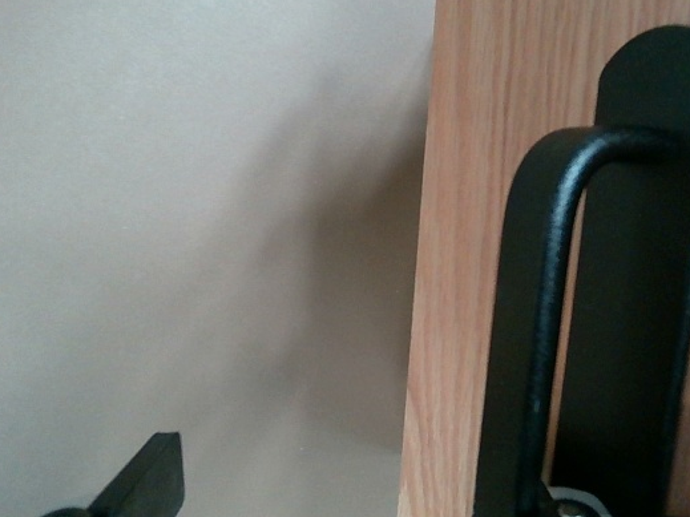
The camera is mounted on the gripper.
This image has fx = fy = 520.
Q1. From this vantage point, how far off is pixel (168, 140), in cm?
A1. Approximately 31.6 cm.

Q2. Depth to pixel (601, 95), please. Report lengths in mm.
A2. Approximately 109 mm.

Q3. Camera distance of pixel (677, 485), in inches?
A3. Approximately 4.0 in.

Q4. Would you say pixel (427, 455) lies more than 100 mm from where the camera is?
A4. Yep.

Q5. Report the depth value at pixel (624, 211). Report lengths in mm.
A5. Approximately 106 mm.

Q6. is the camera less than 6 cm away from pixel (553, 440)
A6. Nope.

